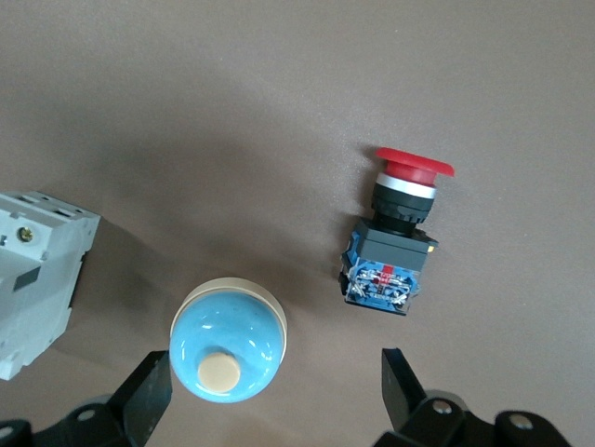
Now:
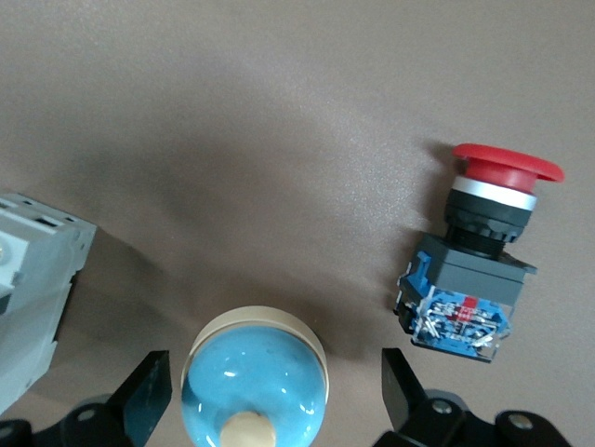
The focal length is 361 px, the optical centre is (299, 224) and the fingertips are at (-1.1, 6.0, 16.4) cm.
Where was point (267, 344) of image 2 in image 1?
[235, 304]
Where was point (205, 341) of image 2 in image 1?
[188, 304]
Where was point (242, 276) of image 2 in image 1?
[217, 253]
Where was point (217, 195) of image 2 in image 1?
[195, 189]
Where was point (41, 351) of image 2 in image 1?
[60, 315]
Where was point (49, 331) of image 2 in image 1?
[66, 300]
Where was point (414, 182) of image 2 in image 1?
[351, 176]
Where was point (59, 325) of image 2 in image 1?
[73, 295]
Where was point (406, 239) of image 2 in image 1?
[346, 222]
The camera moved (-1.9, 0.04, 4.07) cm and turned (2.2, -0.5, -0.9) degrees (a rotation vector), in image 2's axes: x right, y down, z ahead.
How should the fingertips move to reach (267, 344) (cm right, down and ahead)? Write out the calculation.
In image 1: (235, 304)
Lens distortion: small
Corrected for the turn = (235, 304) rotated by (-2.2, 0.5, 0.9) degrees = (236, 318)
Disparity in x = 236 - 267 = -31 px
Pixels from centre = 236 - 299 = -63 px
Depth = (focal length * move right - pixels from centre * move ahead) / disparity = (361 * (-1.9) - (-63) * 4.07) / (-31) = (-685.9 - (-256.41)) / (-31) = -429.49 / (-31) = 13.9 cm
Right of the camera = (x - centre x) * depth / focal length = (267 - 299) * 13.9 / 361 = -1.2 cm
Down from the camera = (y - centre y) * depth / focal length = (344 - 224) * 13.9 / 361 = 4.6 cm
Offset = (right, down, depth) - fingertips = (-1.2, 4.6, 13.9) - (-1.1, 6.0, 16.4) = (-0.1, -1.4, -2.5) cm
Would the fingertips close on that exact spot? maybe
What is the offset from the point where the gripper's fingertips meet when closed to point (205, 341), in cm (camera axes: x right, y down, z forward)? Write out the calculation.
In image 1: (188, 304)
Lens distortion: small
Corrected for the turn = (188, 304) rotated by (-2.2, 0.5, 0.9) degrees = (189, 317)
Disparity in y = 317 - 341 = -24 px
Pixels from centre = 317 - 224 = 93 px
Depth = (focal length * move down - pixels from centre * move ahead) / disparity = (361 * 0.04 - 93 * 4.07) / (-24) = (14.44 - 378.51) / (-24) = -364.07 / (-24) = 15.2 cm
Right of the camera = (x - centre x) * depth / focal length = (205 - 299) * 15.2 / 361 = -4.0 cm
Down from the camera = (y - centre y) * depth / focal length = (341 - 224) * 15.2 / 361 = 4.9 cm
Offset = (right, down, depth) - fingertips = (-4.0, 4.9, 15.2) - (-1.1, 6.0, 16.4) = (-2.9, -1.1, -1.2) cm
Would the fingertips close on that exact spot? maybe
